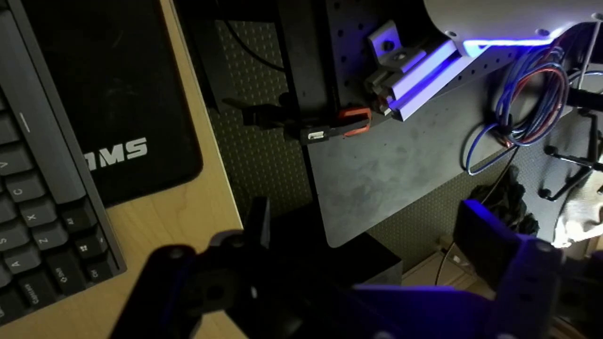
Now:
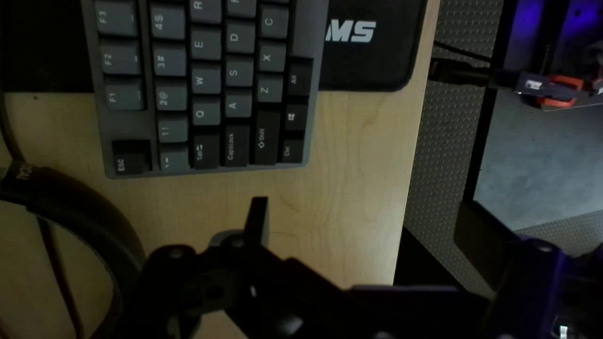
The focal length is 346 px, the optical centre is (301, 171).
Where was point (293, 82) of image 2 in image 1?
[71, 223]
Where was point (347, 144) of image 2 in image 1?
[167, 232]
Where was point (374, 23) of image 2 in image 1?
[144, 139]
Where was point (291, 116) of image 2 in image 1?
[83, 247]
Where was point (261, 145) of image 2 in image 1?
[63, 280]
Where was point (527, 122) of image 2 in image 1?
[343, 146]
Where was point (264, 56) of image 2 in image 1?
[28, 217]
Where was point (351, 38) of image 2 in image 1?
[127, 157]
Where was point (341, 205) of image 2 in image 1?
hidden
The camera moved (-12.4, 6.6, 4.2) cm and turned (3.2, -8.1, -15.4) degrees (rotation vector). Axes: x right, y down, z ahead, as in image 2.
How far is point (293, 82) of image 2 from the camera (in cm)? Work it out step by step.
In image 1: (71, 223)
Lens distortion: small
Without the rotation = (71, 223) rotated by (-3.2, 8.1, 15.4) degrees = (127, 185)
Shift in x = 127 - 293 = -166 px
Pixels from centre = 127 - 301 = -174 px
Depth = (focal length · move right - pixels from centre · move ahead) / shift = (346 · (-12.4) - (-174) · 4.2) / (-166) = (-4290.4 - (-730.8)) / (-166) = -3559.6 / (-166) = 21.4 cm
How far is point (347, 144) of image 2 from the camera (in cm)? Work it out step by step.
In image 1: (167, 232)
Lens distortion: small
Without the rotation = (167, 232) rotated by (-3.2, 8.1, 15.4) degrees = (206, 218)
Shift in x = 206 - 347 = -141 px
Pixels from centre = 206 - 301 = -95 px
Depth = (focal length · move right - pixels from centre · move ahead) / shift = (346 · (-12.4) - (-95) · 4.2) / (-141) = (-4290.4 - (-399)) / (-141) = -3891.4 / (-141) = 27.6 cm
